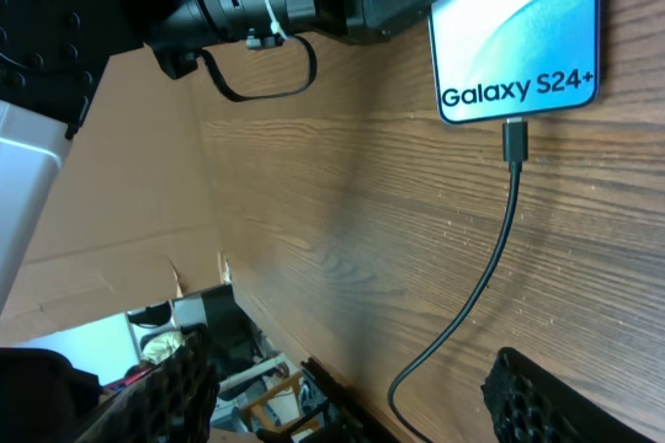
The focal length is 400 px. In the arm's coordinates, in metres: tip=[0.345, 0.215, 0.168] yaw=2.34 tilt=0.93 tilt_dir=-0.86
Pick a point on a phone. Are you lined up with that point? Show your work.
Phone: pixel (515, 47)
Where the gripper would land, going straight down: (652, 212)
Offset right in the picture ≈ -0.063 m
Offset up in the picture ≈ 0.074 m
Picture right, in the arm's axes = (cos(yaw), sin(yaw)) = (cos(2.34), sin(2.34)) = (-0.696, 0.718)
Picture up, in the arm's axes = (-sin(yaw), cos(yaw)) = (-0.718, -0.696)
Move = offset right · picture right + offset up · picture up = -0.063 · (-0.696, 0.718) + 0.074 · (-0.718, -0.696) = (-0.009, -0.097) m
Goal = tip + move = (0.345, 0.215) + (-0.009, -0.097) = (0.336, 0.118) m
Length of the move = √((-0.009)² + (-0.097)²) = 0.097 m
Lined up (within 0.02 m)? 0.097 ≥ 0.02, so no
